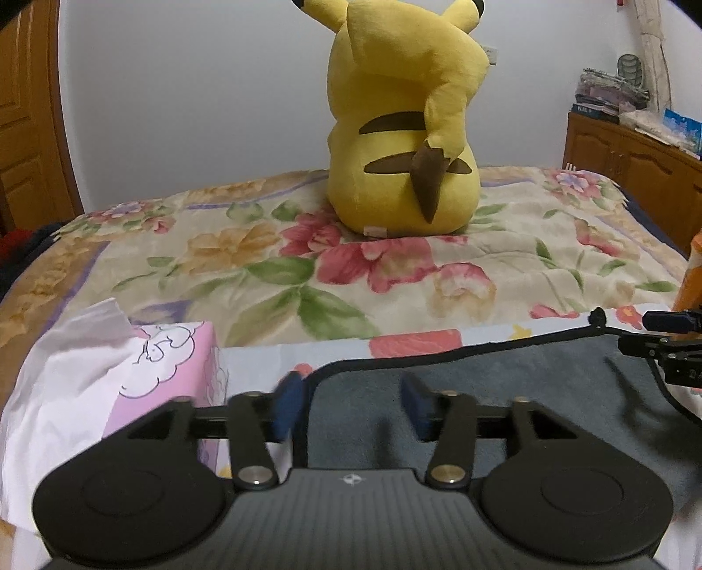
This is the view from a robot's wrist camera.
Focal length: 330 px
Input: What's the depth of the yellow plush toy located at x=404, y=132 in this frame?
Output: I'd estimate 0.378 m.
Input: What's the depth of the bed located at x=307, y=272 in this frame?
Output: I'd estimate 0.380 m.
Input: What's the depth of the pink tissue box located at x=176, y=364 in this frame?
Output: I'd estimate 0.159 m.
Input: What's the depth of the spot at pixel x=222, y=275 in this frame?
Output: I'd estimate 0.382 m.
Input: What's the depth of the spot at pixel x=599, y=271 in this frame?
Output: I'd estimate 0.389 m.
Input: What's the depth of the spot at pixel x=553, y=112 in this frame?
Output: I'd estimate 1.270 m.
